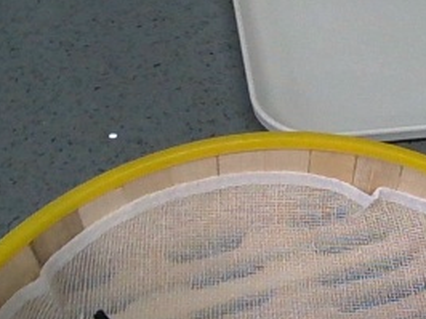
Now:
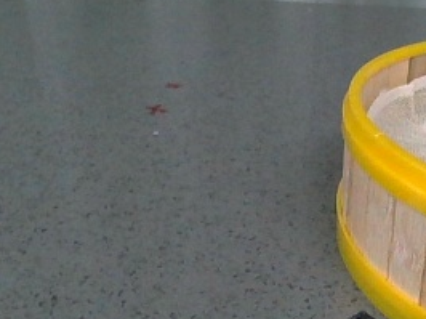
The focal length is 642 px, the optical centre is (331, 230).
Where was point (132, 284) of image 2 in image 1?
out of view
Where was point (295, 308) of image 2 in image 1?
out of view
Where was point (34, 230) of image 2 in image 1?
out of view
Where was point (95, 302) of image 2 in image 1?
out of view
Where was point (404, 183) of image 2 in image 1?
out of view
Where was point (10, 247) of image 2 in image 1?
out of view
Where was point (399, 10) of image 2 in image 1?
out of view
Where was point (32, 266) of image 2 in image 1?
out of view
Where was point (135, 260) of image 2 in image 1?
out of view
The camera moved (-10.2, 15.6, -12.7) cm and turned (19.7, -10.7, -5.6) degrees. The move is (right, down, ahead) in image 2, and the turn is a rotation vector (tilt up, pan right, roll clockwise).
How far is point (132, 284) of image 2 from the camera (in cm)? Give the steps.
Match in image 1: out of view, so can't triangulate
Depth by eye: about 25.8 cm
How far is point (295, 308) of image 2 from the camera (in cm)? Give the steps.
Match in image 1: out of view, so can't triangulate
Depth by eye: about 25.1 cm
